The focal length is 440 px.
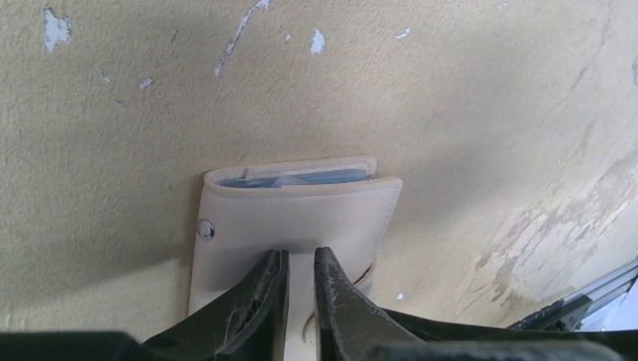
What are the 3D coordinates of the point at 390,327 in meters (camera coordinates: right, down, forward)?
(0.013, 0.027, 0.079)

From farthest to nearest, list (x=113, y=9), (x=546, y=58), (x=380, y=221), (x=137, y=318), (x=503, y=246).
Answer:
(x=503, y=246), (x=546, y=58), (x=380, y=221), (x=137, y=318), (x=113, y=9)

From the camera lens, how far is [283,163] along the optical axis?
0.150m

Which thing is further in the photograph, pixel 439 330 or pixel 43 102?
pixel 439 330

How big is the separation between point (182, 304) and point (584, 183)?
31.8 centimetres

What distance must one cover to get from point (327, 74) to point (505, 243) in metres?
0.217

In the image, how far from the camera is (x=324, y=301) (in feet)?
0.309

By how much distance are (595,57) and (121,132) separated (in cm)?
25.5

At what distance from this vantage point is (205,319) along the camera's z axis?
83 mm

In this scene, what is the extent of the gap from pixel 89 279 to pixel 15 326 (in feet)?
0.073

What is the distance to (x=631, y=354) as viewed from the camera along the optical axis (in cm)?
11.0

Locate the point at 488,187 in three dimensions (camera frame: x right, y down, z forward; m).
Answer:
(0.097, 0.004, 0.246)

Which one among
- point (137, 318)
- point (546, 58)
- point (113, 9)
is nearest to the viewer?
point (113, 9)

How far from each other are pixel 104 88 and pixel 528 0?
0.172 m

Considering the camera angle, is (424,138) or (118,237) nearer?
(118,237)

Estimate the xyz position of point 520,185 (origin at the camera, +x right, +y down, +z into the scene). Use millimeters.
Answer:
(126, 3, 269)

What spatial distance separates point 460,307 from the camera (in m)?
0.311

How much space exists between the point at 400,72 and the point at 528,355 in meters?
0.142

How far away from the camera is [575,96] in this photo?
255 millimetres

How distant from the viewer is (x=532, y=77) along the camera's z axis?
217 mm

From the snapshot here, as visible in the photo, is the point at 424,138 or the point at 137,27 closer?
the point at 137,27

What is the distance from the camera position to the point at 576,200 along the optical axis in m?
0.343

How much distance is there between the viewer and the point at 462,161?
0.217 meters
